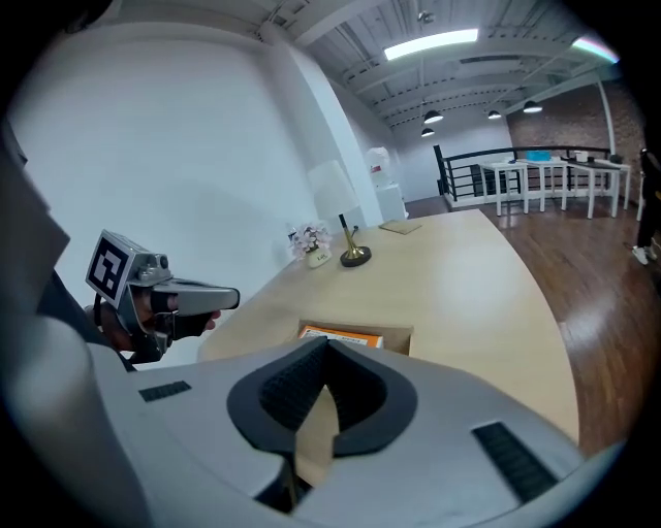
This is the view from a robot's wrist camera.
[request] Taking 80 cm as the threshold, is the spot at column 207, row 267 beyond it from the camera? Yes or no?
[reply] No
[request] Tell me the distance from the camera to the spot at column 389, row 167. A rough figure will do. Answer in a sentence.
[reply] In camera coordinates, the spot at column 389, row 167 has a depth of 146 cm.
[request] How far is the spot at column 315, row 193 from where the picture was taken? A rough figure will do. Answer in a sentence.
[reply] The range from the camera to the spot at column 315, row 193 is 51 cm.
[request] Measure the spot at column 315, row 193 to the spot at column 389, row 167, straight line. A rough figure will do. Answer in a sentence.
[reply] The spot at column 315, row 193 and the spot at column 389, row 167 are 141 cm apart.
[request] Which is further off, the spot at column 403, row 230 or the spot at column 467, row 241? Answer in a sentence.
[reply] Between the spot at column 403, row 230 and the spot at column 467, row 241, the one lying at greater depth is the spot at column 403, row 230.
[request] Please give distance of the spot at column 467, row 241 from the spot at column 403, row 230. A rough figure will do. Answer in a sentence.
[reply] A string stretched from the spot at column 467, row 241 to the spot at column 403, row 230 would measure 30 cm.
